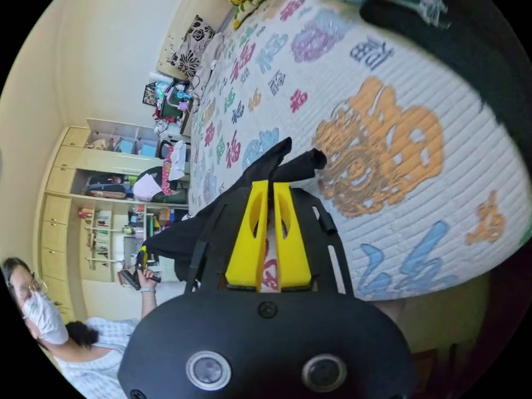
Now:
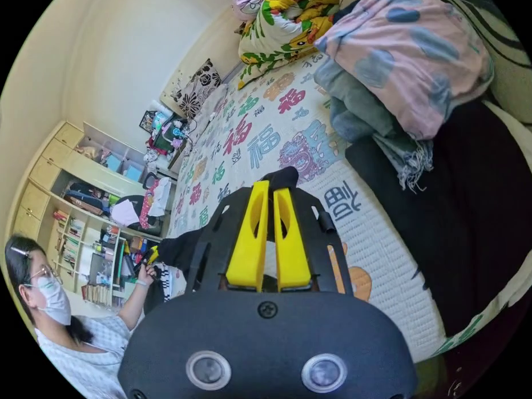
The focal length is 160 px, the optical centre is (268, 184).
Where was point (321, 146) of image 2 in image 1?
[334, 23]
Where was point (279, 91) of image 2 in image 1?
[278, 8]
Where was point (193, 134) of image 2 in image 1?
[198, 89]
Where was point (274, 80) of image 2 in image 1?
[270, 5]
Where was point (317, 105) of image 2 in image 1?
[319, 0]
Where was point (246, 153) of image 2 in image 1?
[255, 66]
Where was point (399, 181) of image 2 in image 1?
[421, 16]
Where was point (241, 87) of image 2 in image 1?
[237, 26]
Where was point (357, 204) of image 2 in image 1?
[389, 50]
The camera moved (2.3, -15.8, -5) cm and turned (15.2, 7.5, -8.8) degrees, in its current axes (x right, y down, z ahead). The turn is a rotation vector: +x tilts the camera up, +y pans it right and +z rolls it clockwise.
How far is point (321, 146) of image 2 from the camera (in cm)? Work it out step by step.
In image 1: (334, 23)
Lens distortion: too large to triangulate
Depth by eye ≈ 36.7 cm
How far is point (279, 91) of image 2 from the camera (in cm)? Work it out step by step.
In image 1: (278, 8)
Lens distortion: too large to triangulate
Depth by eye ≈ 64.0 cm
